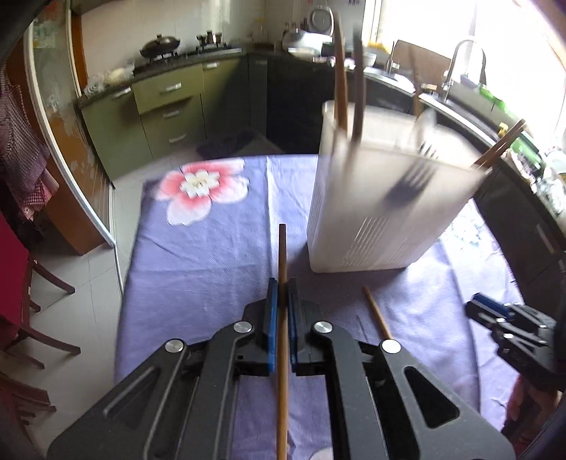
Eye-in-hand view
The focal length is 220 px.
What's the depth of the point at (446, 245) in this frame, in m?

Around 0.267 meters

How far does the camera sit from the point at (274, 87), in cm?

Around 124.4 centimeters

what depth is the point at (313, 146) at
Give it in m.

Around 1.263 meters

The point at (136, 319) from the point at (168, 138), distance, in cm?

Around 165.7 centimeters

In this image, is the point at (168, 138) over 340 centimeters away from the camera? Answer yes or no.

No

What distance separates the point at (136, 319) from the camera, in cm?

Around 18.8 centimeters

